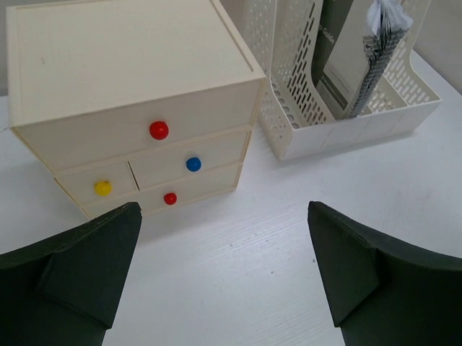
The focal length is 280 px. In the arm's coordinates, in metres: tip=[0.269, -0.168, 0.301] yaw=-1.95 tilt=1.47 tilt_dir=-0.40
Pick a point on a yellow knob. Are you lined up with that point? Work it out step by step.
Yellow knob: at (103, 187)
Spot straight below the gripper: (206, 301)
Offset right in the picture ≈ -0.126 m
Offset up in the picture ≈ 0.100 m
Picture right, in the arm's axes = (cos(yaw), sin(yaw)) = (cos(-1.95), sin(-1.95)) = (-0.370, -0.929)
Picture up, in the arm's axes = (-sin(yaw), cos(yaw)) = (0.929, -0.370)
Move = offset right · picture right + offset up · picture up = -0.126 · (-0.370, -0.929) + 0.100 · (0.929, -0.370) = (0.140, 0.080) m
Goal = tip + move = (0.269, -0.168) + (0.140, 0.080) = (0.409, -0.088) m
Length of the move = √(0.140² + 0.080²) = 0.161 m
Lined up (within 0.02 m)? 0.161 ≥ 0.02, so no
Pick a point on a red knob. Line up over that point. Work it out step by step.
Red knob: at (157, 129)
Spot straight below the gripper: (206, 301)
Offset right in the picture ≈ -0.058 m
Offset up in the picture ≈ 0.122 m
Picture right, in the arm's axes = (cos(yaw), sin(yaw)) = (cos(-1.95), sin(-1.95)) = (-0.370, -0.929)
Picture up, in the arm's axes = (-sin(yaw), cos(yaw)) = (0.929, -0.370)
Move = offset right · picture right + offset up · picture up = -0.058 · (-0.370, -0.929) + 0.122 · (0.929, -0.370) = (0.135, 0.009) m
Goal = tip + move = (0.269, -0.168) + (0.135, 0.009) = (0.404, -0.159) m
Length of the move = √(0.135² + 0.009²) = 0.135 m
Lined up before moving (within 0.02 m)? 0.135 ≥ 0.02, so no
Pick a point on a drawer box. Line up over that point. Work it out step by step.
Drawer box: at (214, 182)
Spot straight below the gripper: (206, 301)
Offset right in the picture ≈ 0.004 m
Offset up in the picture ≈ 0.162 m
Picture right, in the arm's axes = (cos(yaw), sin(yaw)) = (cos(-1.95), sin(-1.95)) = (-0.370, -0.929)
Picture up, in the arm's axes = (-sin(yaw), cos(yaw)) = (0.929, -0.370)
Move = offset right · picture right + offset up · picture up = 0.004 · (-0.370, -0.929) + 0.162 · (0.929, -0.370) = (0.149, -0.064) m
Goal = tip + move = (0.269, -0.168) + (0.149, -0.064) = (0.418, -0.232) m
Length of the move = √(0.149² + (-0.064)²) = 0.162 m
Lined up before moving (within 0.02 m)? 0.162 ≥ 0.02, so no
